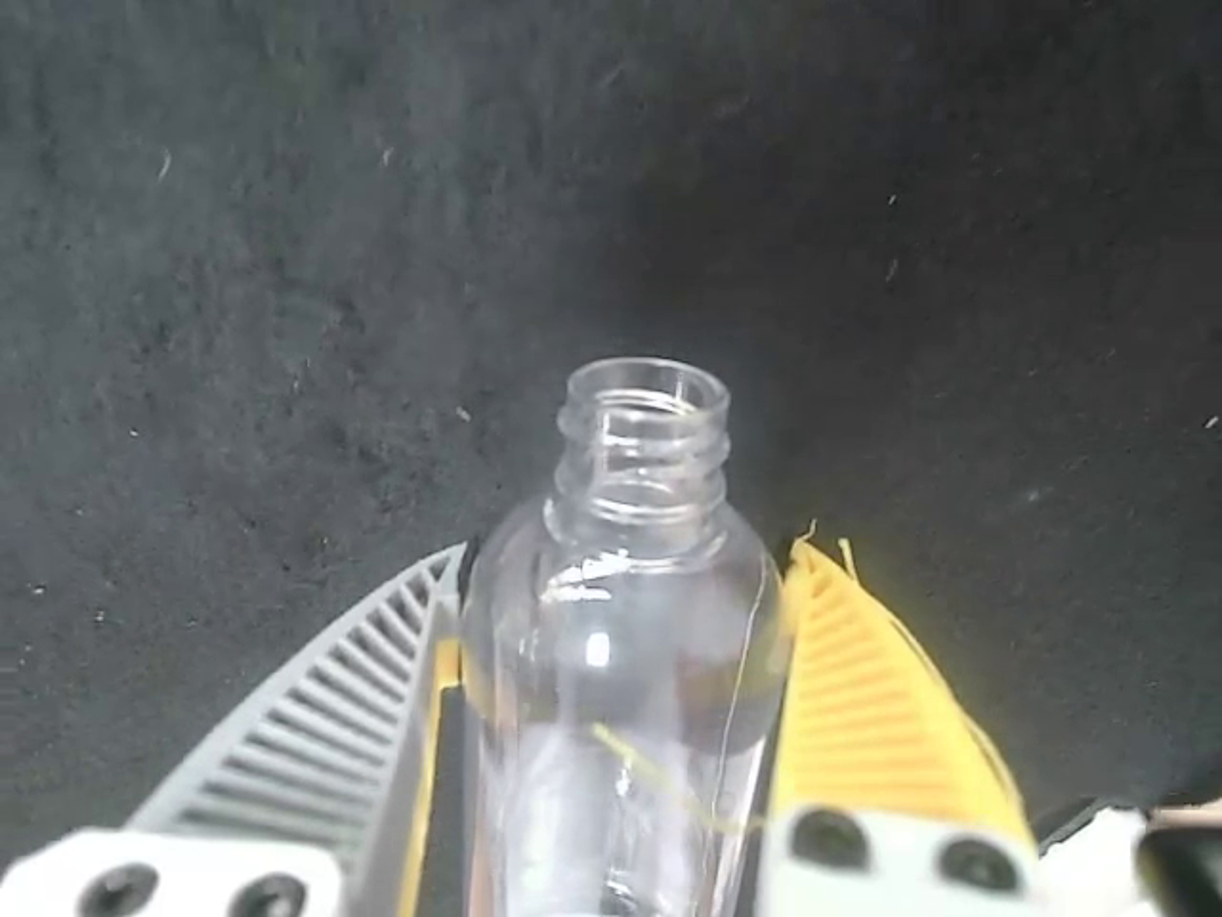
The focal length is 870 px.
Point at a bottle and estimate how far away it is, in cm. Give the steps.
Pixel: (625, 640)
Edge pixels: (463, 638), (787, 638)
Span in the image = 787 − 463 = 324 px
Real span ≈ 4.4 cm
Distance = focal length × real span ÷ span in the image = 870 × 4.4 ÷ 324 = 11.8 cm
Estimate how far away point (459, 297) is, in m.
0.162
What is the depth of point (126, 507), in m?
0.180
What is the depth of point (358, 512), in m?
0.181
